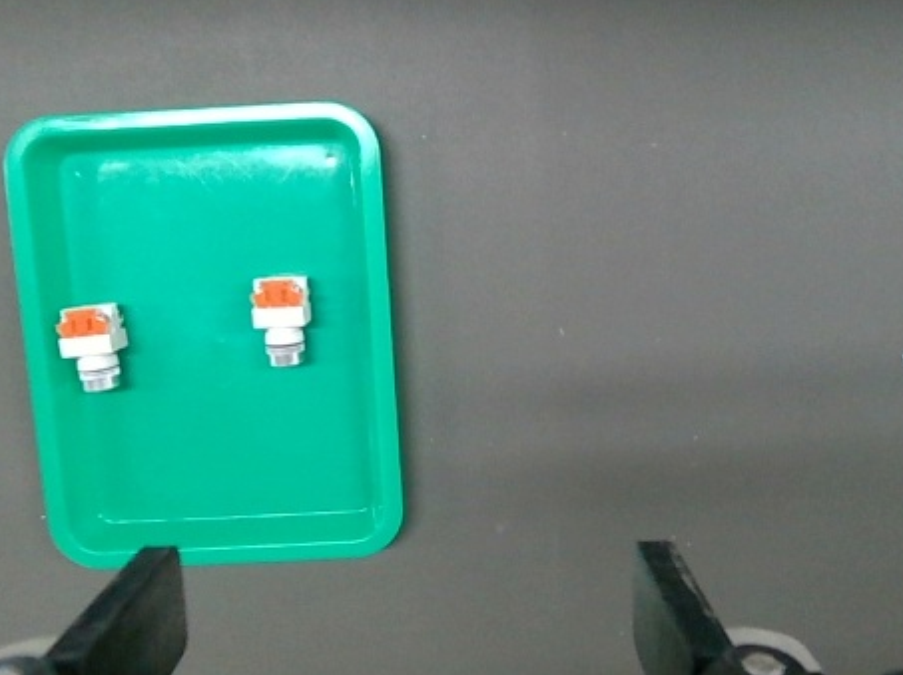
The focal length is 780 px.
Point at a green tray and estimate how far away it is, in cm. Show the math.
Pixel: (222, 454)
Endpoints: (189, 111), (217, 562)
Size in pixels = sqrt((217 - 189)**2 + (562 - 111)**2) = 452 px
Physical size ~ 33.3 cm
Depth = focal length * physical size / size in pixels = 780 * 33.3 / 452 = 57.5 cm
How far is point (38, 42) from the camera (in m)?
0.554
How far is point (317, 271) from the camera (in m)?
0.574
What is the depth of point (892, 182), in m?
0.568
